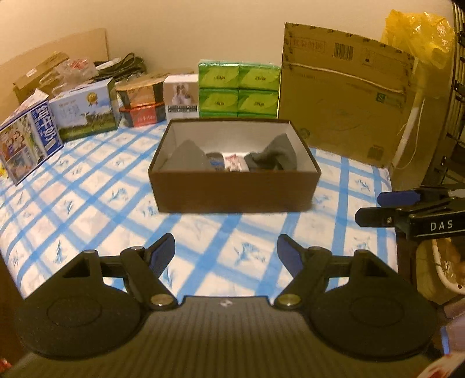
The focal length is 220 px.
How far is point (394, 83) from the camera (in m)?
0.424
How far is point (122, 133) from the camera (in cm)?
76.5
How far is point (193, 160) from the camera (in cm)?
50.2
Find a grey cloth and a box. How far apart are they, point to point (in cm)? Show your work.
Grey cloth: pixel (278, 156), depth ~ 48.7 cm
Box: pixel (264, 190), depth ~ 42.7 cm
Difference in the image plane ~ 8.9 cm
Depth difference = 48.7 - 42.7 = 6.0 cm
Straight-line distance = sqrt(difference in the image plane**2 + depth difference**2) = sqrt(8.9**2 + 6.0**2) = 10.7 cm
